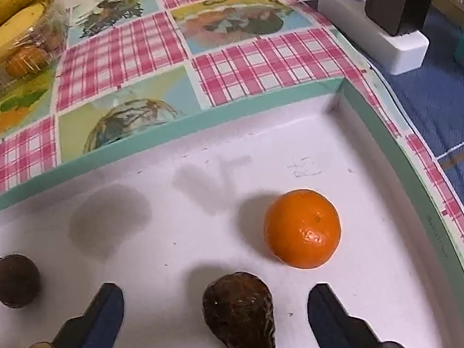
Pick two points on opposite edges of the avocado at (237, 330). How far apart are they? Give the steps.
True size ≈ 2.8 cm
Endpoints: (212, 333), (275, 327)
Size in the image = √((275 - 212)² + (333 - 327)²) = 63 px
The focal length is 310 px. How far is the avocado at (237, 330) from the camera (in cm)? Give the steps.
Distance = focal length · true size / size in the image = 310 · 2.8 / 63 = 13.8 cm
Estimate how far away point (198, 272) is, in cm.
17.0
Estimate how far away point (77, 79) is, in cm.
25.5
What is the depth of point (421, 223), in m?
0.15
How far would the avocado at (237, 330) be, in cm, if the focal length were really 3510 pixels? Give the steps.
Distance = focal length · true size / size in the image = 3510 · 2.8 / 63 = 156.0 cm
